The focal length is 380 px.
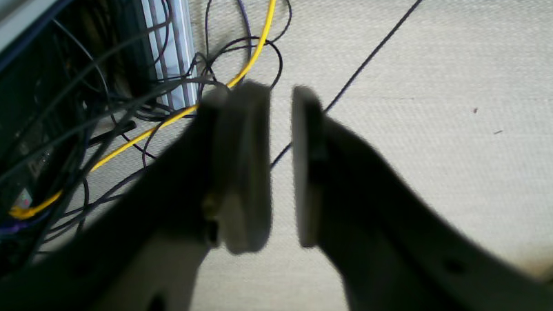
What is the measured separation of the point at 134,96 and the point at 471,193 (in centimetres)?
76.8

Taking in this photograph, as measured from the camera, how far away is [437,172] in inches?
33.07

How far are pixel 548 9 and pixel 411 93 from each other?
247 mm

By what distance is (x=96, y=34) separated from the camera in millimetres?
579

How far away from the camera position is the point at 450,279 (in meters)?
0.06

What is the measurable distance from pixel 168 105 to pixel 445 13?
483 millimetres

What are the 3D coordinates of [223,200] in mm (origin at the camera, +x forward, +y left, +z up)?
(93, 13, -11)

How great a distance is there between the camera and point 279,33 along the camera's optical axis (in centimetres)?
60.9

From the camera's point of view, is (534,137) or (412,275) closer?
(412,275)

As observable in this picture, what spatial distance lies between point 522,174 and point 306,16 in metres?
0.63

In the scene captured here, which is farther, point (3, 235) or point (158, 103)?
point (158, 103)

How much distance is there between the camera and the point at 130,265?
0.200 ft

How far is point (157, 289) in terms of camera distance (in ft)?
0.24

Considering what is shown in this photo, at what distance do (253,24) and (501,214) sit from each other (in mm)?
780

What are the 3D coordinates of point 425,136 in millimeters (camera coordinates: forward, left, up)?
(770, -303, 40)

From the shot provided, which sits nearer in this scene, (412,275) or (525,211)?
(412,275)

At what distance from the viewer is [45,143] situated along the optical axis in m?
0.52

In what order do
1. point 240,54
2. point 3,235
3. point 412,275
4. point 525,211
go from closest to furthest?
point 412,275
point 3,235
point 240,54
point 525,211

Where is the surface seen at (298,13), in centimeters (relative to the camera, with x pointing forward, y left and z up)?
(58.7, -3.4, 22.5)

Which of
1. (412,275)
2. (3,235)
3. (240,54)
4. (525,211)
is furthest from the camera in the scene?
(525,211)

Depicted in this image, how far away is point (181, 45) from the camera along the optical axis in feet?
1.93

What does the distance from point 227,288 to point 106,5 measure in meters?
0.88

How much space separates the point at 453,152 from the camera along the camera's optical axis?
2.633 feet
